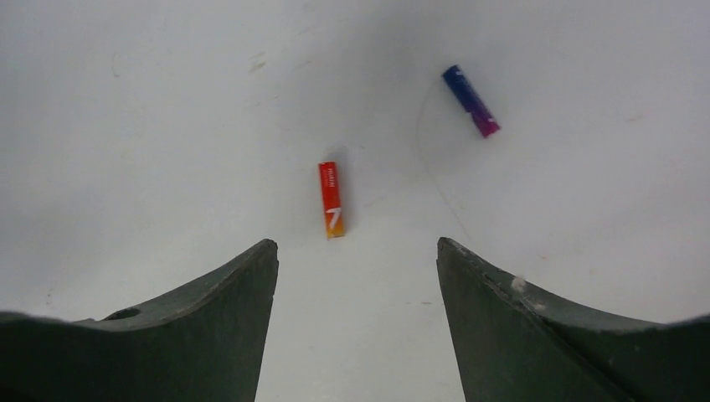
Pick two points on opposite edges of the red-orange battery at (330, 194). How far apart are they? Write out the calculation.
Real size ≈ 4.4 cm
Opposite edges: (326, 161), (336, 237)
Size in the image = √((336 - 326)² + (237 - 161)²) = 77 px
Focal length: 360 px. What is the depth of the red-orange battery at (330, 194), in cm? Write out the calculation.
Distance = focal length × real size / size in the image = 360 × 4.4 / 77 = 20.6 cm
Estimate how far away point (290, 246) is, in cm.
21.6
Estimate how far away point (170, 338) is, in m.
0.063
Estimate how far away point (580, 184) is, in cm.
19.8
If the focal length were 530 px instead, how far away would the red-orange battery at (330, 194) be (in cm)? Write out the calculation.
Distance = focal length × real size / size in the image = 530 × 4.4 / 77 = 30.3 cm
